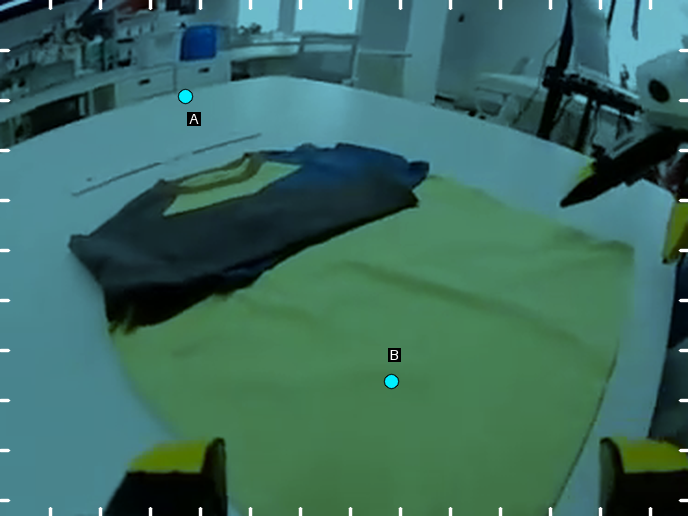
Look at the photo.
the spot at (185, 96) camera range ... 918 mm.
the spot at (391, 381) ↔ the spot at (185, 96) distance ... 984 mm.
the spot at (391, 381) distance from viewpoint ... 196 mm.
